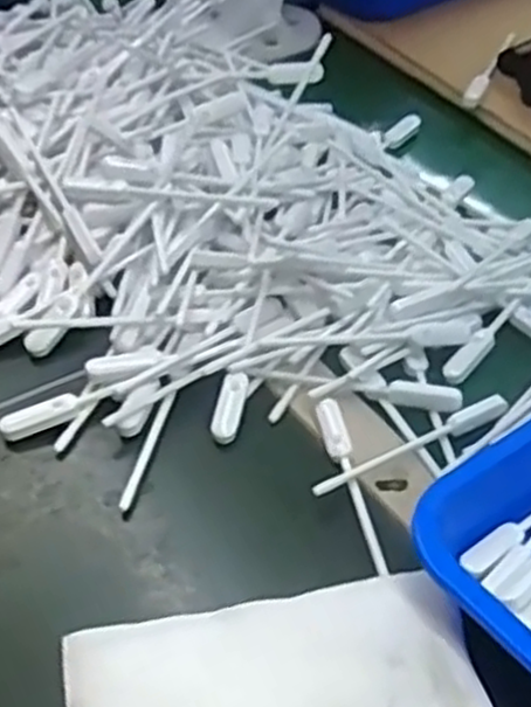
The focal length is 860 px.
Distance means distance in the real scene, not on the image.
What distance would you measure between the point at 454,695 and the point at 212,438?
20.3cm

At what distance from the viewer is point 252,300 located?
0.56 metres

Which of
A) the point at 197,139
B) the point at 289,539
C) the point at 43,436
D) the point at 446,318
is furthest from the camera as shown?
the point at 197,139

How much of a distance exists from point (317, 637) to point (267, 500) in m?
0.09

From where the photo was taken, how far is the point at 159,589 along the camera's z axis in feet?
1.40

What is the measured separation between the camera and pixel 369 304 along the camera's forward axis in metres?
0.55

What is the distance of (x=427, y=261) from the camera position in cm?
60.3

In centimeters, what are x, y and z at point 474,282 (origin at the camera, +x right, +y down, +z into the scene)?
(13.6, -4.5, 56.1)

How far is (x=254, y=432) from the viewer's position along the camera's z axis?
20.10 inches

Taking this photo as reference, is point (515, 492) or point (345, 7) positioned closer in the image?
point (515, 492)

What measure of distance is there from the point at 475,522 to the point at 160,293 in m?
0.24

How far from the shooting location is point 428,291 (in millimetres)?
556

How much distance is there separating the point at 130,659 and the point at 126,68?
47.9 cm

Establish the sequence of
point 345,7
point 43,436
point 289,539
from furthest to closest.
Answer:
point 345,7 > point 43,436 > point 289,539

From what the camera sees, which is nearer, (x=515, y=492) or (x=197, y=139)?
(x=515, y=492)

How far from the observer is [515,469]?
0.47m

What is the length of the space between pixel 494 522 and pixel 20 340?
1.000ft

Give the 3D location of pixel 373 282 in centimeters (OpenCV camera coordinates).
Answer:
(7.0, -4.4, 56.1)

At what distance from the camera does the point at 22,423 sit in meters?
0.51

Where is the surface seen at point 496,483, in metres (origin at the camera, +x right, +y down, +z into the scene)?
(0.128, 0.072, 0.461)

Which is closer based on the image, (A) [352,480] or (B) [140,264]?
(A) [352,480]

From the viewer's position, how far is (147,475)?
0.48m

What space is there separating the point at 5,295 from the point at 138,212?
10.0 centimetres
